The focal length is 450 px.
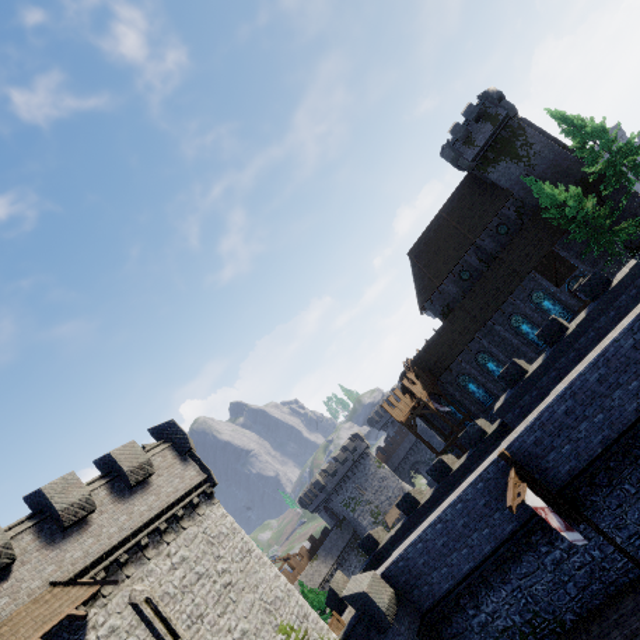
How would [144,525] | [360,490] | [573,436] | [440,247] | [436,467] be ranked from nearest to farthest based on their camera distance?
[573,436] < [144,525] < [436,467] < [440,247] < [360,490]

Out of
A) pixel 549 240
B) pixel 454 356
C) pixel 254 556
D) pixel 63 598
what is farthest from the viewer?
pixel 454 356

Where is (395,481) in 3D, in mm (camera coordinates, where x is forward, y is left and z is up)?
(74424, -12425, -25187)

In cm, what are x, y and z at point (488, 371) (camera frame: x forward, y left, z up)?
(4422, -1676, -486)

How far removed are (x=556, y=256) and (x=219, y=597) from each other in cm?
3661

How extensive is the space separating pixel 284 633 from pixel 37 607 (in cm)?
955

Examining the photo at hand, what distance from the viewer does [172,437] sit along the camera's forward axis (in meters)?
23.9

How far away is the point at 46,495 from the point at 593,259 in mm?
41702

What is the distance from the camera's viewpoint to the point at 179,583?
1950 centimetres

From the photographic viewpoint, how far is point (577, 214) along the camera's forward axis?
117ft

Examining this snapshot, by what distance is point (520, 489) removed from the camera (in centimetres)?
1799

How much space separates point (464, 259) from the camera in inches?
1811

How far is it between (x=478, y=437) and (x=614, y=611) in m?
8.58

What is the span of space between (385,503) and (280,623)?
55144 millimetres

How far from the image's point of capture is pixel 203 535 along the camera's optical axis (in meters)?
21.6

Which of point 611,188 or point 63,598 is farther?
point 611,188

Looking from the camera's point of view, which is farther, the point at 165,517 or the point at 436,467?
the point at 436,467

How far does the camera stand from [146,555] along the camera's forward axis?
19.5 meters

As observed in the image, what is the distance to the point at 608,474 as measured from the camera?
18743 millimetres

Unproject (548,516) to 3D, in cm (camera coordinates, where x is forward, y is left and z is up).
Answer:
(1716, -858, -718)

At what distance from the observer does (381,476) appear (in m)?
74.3

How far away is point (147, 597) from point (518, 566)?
15655 mm
